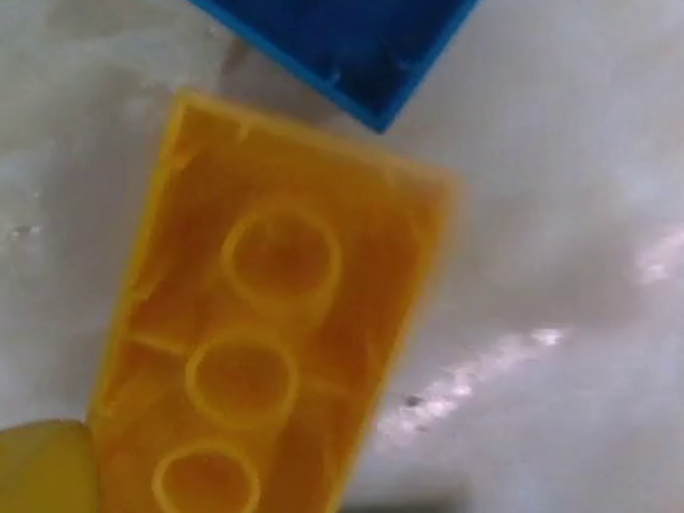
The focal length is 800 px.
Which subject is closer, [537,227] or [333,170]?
[333,170]

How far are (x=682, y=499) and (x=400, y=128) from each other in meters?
0.079

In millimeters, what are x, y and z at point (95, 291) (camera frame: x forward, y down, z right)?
(116, 5, -35)

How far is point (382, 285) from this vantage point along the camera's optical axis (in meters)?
0.094

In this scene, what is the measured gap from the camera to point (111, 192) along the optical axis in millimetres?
111

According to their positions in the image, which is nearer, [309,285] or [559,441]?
[309,285]

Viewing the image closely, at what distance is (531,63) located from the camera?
0.347 feet

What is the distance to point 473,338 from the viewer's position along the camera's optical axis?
4.74 inches

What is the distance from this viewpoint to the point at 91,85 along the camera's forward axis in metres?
0.106

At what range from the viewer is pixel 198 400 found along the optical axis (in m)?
0.096

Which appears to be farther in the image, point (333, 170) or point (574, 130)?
point (574, 130)

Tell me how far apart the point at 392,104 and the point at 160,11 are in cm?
3.7

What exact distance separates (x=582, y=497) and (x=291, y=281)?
6.8 centimetres

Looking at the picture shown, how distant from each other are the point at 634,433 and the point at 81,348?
0.086m

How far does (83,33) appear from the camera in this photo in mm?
103

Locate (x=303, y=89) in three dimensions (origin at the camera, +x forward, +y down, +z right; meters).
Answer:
(0.106, -0.023, -0.005)

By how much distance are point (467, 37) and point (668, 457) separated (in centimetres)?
7.6

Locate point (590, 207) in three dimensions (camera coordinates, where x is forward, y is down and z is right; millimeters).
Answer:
(113, -7, 36)

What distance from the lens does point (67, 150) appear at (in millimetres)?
109

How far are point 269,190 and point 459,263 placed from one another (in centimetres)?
3.6

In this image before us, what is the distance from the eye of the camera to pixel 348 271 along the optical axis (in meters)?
0.094
